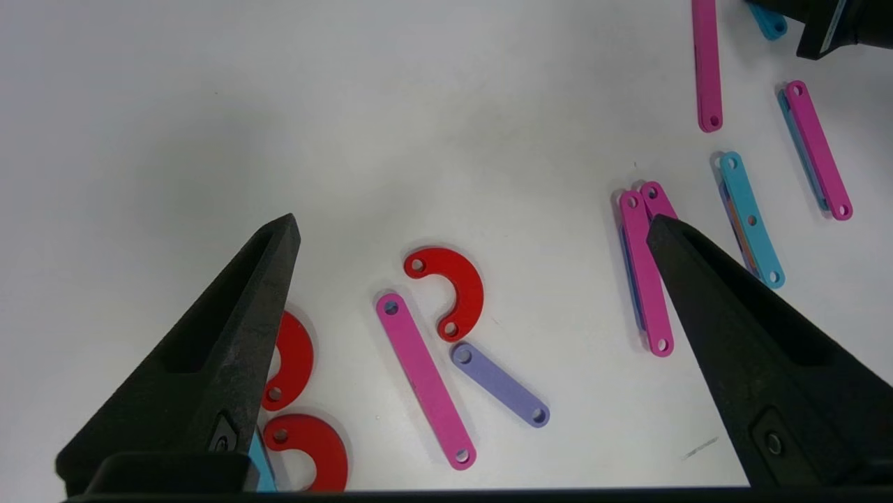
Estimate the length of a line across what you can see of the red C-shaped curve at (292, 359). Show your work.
True size ≈ 5.5 cm
Edge pixels: (280, 409), (301, 324)
Apparent size = √((301 - 280)² + (409 - 324)²) = 88 px
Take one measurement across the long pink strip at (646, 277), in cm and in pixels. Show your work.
True size ≈ 13.0 cm
Edge pixels: (629, 190), (662, 356)
Apparent size = √((662 - 629)² + (356 - 190)²) = 169 px
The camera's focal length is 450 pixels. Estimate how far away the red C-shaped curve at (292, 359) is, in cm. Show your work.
Distance = focal length · true size / apparent size = 450 · 5.5 / 88 = 28.1 cm
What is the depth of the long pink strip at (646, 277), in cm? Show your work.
Distance = focal length · true size / apparent size = 450 · 13.0 / 169 = 34.6 cm
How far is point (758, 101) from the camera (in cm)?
39.2
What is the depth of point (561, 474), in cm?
33.1
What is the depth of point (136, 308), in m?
0.28
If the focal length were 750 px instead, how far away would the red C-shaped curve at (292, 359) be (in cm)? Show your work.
Distance = focal length · true size / apparent size = 750 · 5.5 / 88 = 46.9 cm
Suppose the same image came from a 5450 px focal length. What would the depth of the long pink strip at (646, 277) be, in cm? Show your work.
Distance = focal length · true size / apparent size = 5450 · 13.0 / 169 = 419.2 cm
